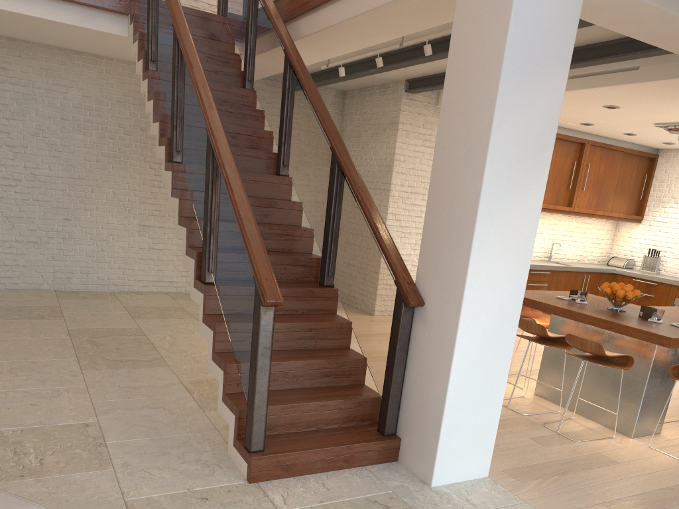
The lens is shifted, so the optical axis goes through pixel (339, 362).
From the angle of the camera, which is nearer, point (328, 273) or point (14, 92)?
point (328, 273)

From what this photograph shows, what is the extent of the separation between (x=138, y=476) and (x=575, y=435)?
10.5 ft

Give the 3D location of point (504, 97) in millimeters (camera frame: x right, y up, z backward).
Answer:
(809, 1298, -2828)

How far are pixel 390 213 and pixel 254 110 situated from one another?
2.83 meters

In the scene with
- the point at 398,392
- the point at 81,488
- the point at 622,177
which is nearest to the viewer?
the point at 81,488

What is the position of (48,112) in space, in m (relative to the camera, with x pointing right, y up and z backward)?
(-3.45, 2.96, -6.85)

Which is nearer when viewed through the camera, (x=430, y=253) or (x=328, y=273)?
(x=430, y=253)

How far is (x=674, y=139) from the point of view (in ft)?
26.4

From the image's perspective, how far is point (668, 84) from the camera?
16.6 feet

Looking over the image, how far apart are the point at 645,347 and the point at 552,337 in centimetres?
68

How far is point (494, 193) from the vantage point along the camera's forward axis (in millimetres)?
2972

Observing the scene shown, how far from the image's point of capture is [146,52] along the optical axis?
510 cm

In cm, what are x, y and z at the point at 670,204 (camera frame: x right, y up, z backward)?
(518, 247, -905)

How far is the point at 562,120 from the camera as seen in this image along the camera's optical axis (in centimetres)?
751

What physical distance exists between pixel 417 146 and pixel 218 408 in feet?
17.5

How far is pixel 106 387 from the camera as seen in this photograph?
14.4ft

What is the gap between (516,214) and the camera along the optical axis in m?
3.09

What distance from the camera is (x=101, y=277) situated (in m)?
7.68

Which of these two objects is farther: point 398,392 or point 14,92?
point 14,92

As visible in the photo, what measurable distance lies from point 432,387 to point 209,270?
5.42 ft

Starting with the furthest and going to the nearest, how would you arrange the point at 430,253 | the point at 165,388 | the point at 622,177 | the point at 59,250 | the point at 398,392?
the point at 622,177 → the point at 59,250 → the point at 165,388 → the point at 398,392 → the point at 430,253

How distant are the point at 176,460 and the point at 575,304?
135 inches

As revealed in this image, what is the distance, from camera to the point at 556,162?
8292 millimetres
